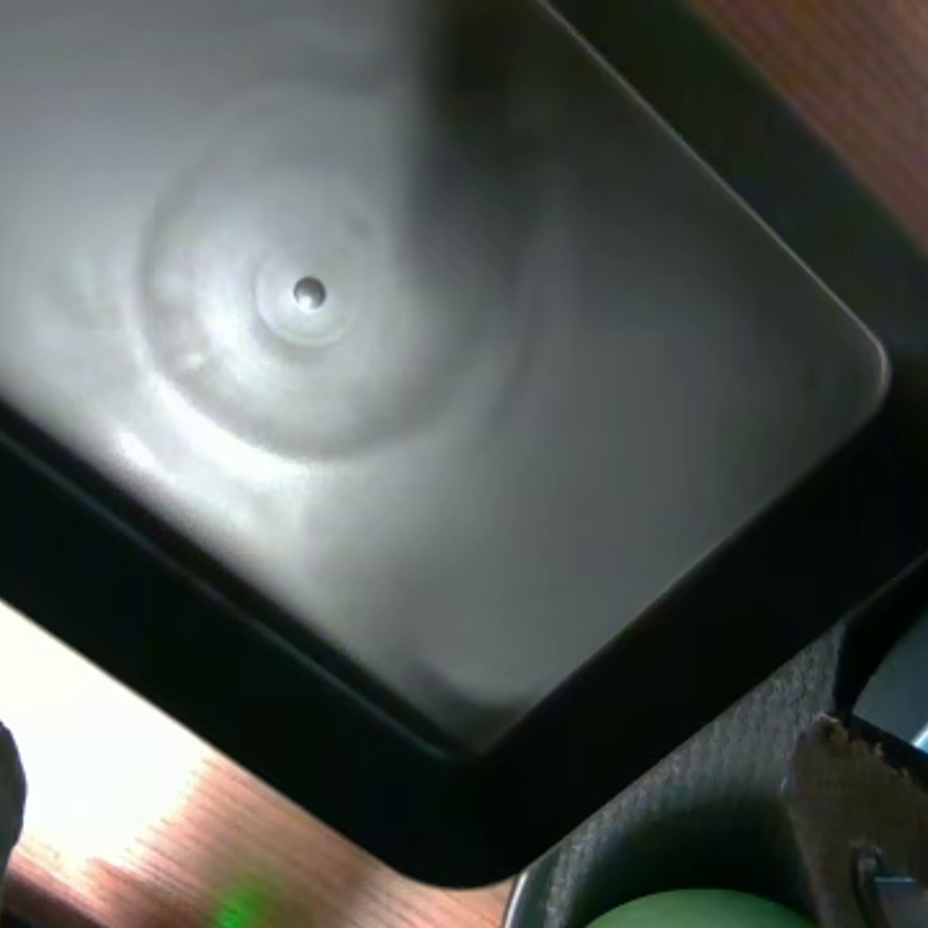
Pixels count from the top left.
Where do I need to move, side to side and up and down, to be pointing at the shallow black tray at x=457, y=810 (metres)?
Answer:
right 0.015 meters, down 0.122 meters
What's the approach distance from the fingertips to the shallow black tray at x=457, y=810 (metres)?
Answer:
roughly 0.101 meters
